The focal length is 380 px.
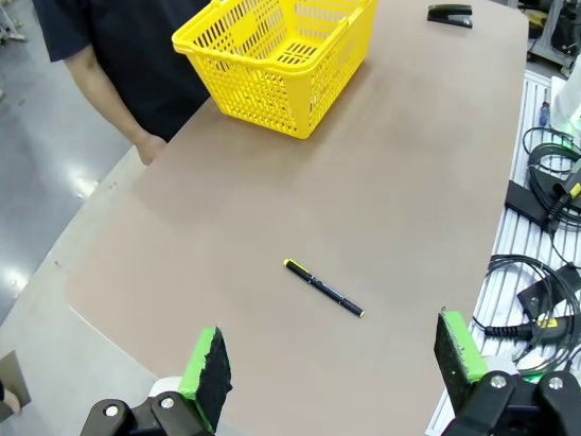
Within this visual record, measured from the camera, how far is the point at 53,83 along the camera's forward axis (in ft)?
8.478

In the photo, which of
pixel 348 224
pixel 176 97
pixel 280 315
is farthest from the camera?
pixel 176 97

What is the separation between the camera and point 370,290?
0.514 metres

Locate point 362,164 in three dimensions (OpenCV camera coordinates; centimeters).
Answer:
(11.8, -8.7, 62.2)

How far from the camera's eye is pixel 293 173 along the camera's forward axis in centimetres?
62.9

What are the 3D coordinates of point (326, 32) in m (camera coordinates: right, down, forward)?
(0.075, -0.401, 0.762)

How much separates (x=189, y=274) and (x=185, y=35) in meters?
0.384

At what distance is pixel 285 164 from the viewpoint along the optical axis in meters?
0.640

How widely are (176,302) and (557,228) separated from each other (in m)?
0.732

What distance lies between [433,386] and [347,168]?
1.190 ft

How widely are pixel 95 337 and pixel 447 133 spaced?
1516 millimetres

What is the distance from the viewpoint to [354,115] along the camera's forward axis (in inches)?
26.86

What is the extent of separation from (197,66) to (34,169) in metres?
2.131

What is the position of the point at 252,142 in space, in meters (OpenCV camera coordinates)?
(-0.067, -0.134, 0.673)

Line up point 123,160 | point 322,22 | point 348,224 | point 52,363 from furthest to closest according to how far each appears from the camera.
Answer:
point 123,160
point 52,363
point 322,22
point 348,224

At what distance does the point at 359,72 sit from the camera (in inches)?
29.28

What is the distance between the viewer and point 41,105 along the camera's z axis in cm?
244.2

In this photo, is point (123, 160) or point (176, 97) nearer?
point (176, 97)

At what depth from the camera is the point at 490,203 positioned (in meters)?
0.559

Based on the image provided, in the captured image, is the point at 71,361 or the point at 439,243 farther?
the point at 71,361

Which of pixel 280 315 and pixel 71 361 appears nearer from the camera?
pixel 280 315

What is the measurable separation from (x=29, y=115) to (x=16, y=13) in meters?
3.117

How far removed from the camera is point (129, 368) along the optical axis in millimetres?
1357
